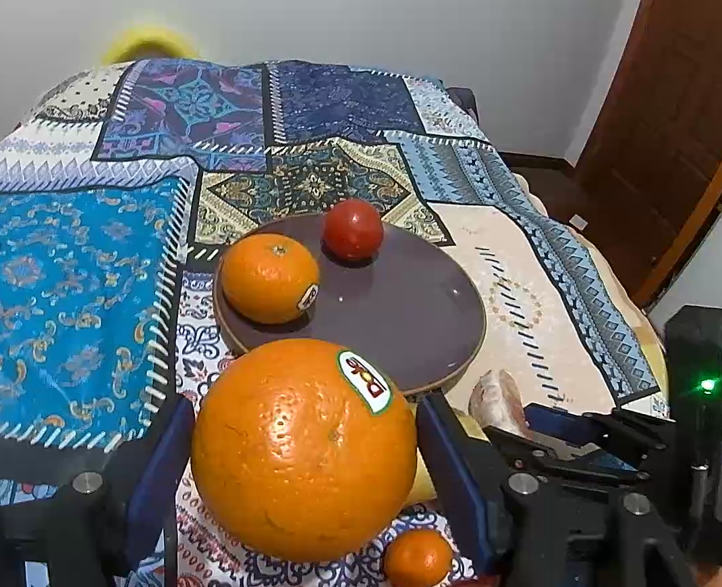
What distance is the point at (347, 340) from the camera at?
27.5 cm.
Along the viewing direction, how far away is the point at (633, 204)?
168.3 cm.
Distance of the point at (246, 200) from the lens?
38.2 cm.
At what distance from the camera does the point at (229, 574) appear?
16.1 cm.
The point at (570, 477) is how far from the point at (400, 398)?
12.5 cm.
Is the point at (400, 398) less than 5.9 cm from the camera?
No.
